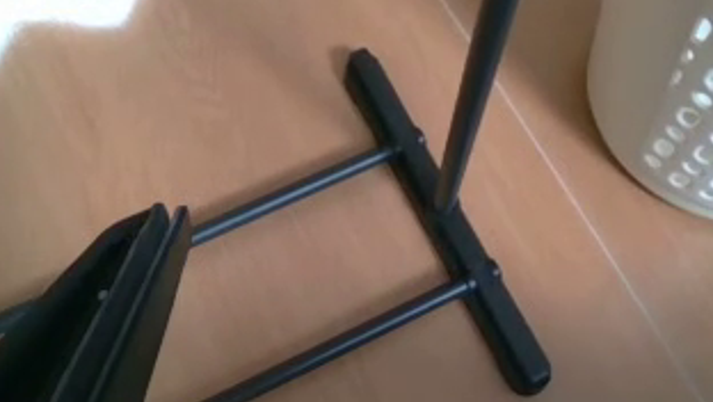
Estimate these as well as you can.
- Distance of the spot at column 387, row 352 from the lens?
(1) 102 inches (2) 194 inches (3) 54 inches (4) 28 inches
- (4)
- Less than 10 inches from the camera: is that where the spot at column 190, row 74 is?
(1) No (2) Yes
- (1)
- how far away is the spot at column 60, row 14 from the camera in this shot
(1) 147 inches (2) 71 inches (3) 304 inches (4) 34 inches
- (4)
